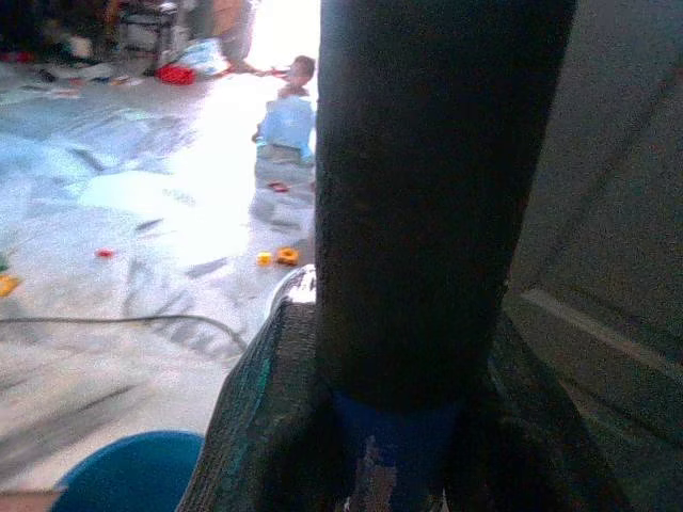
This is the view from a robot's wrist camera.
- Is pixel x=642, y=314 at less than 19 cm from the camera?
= no
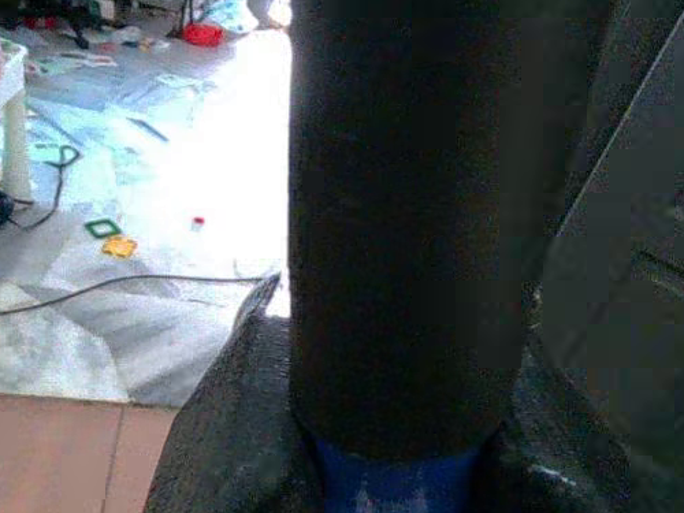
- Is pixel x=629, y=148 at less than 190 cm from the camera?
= yes
